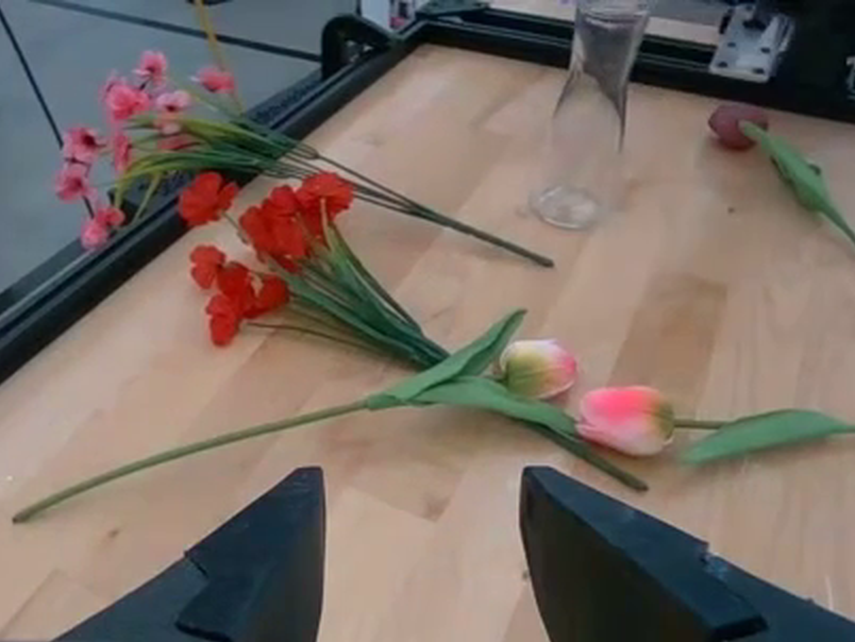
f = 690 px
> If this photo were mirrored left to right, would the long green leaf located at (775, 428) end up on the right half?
no
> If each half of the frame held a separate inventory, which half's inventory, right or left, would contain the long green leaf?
right
